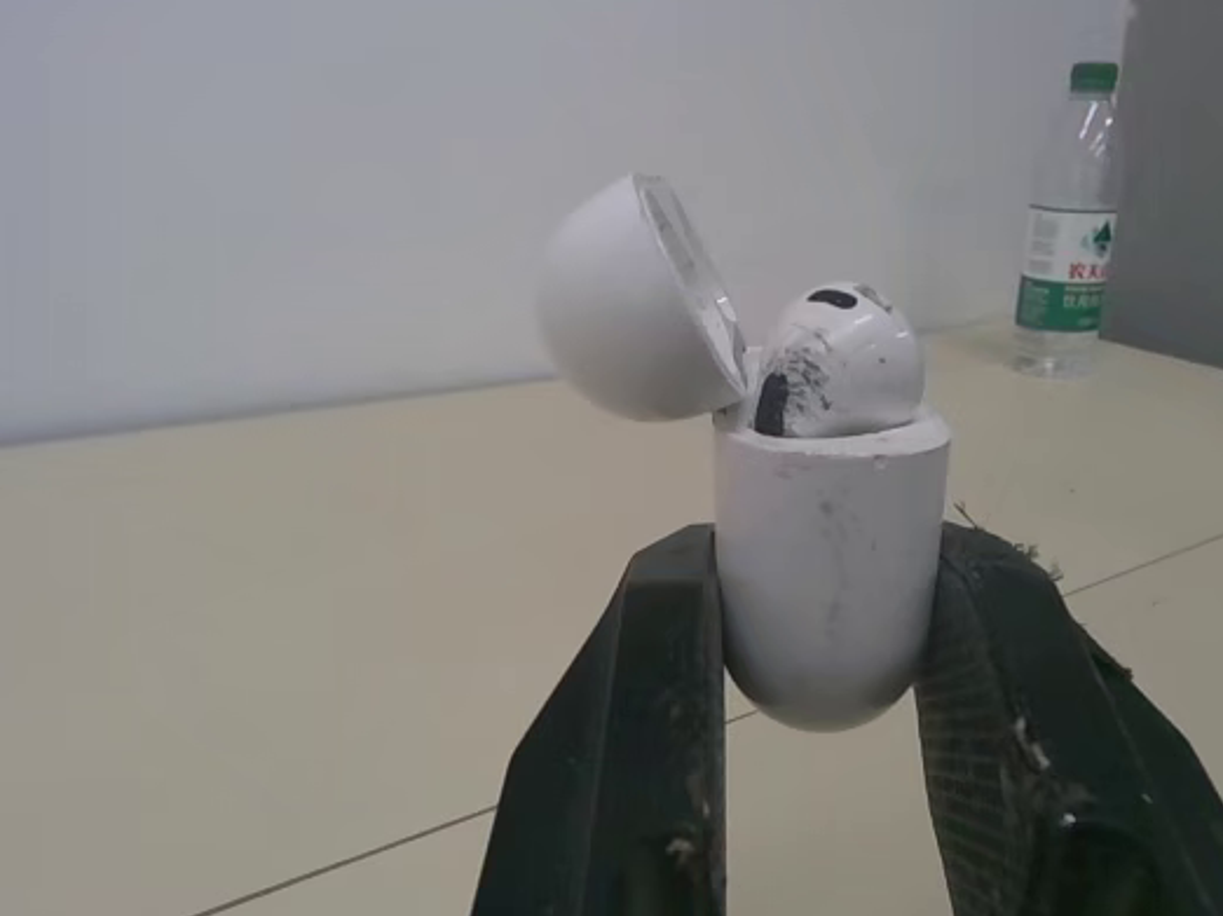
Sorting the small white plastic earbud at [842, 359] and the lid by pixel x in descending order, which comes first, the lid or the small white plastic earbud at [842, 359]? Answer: the small white plastic earbud
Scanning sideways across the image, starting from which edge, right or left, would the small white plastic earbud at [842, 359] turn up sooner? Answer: right
